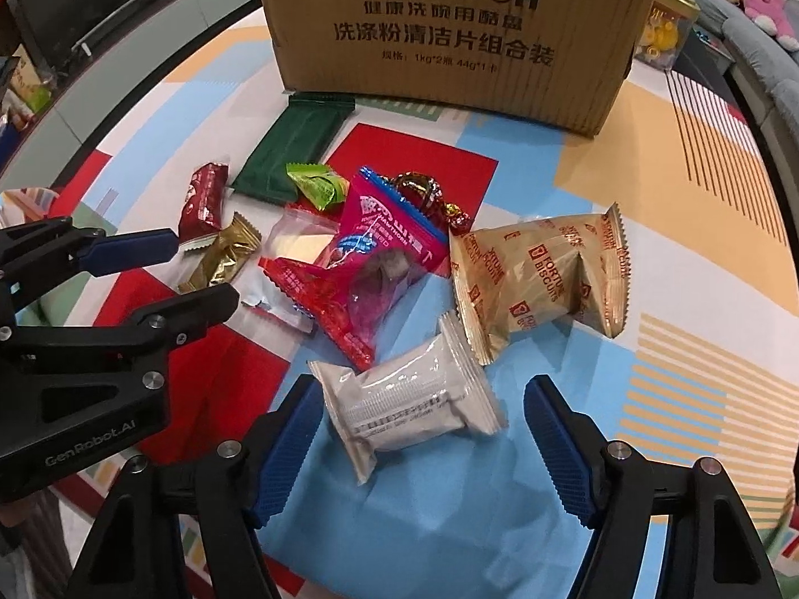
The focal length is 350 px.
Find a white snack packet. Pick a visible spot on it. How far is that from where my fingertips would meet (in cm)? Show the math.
Where the fingertips would meet: at (426, 380), depth: about 12.9 cm
White snack packet: at (433, 390), depth: about 11.6 cm
Ahead = object depth - fingertip depth = 11.6 - 12.9 = -1.3 cm
Right of the fingertips: about 0.2 cm
Down from the fingertips: about 0.0 cm
Distance = sqrt(ahead^2 + right^2 + down^2) = sqrt((-1.3)^2 + 0.2^2 + 0.0^2) = 1.3 cm
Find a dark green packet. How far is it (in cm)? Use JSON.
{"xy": [304, 130], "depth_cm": 19.8}
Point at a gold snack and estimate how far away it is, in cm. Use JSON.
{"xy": [524, 276], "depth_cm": 12.7}
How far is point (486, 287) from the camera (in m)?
0.143
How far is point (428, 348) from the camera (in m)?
0.125
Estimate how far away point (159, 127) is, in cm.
23.2
